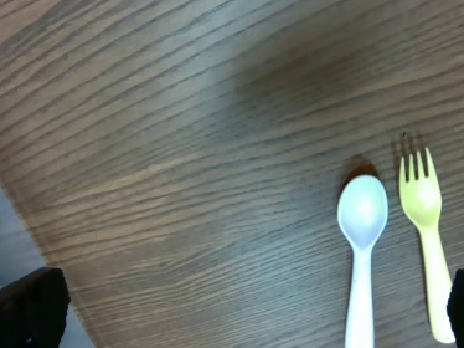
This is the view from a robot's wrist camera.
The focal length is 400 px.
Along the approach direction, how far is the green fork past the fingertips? Around 15.1cm.
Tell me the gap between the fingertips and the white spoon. Around 17.9cm.
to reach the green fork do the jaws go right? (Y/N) Y.
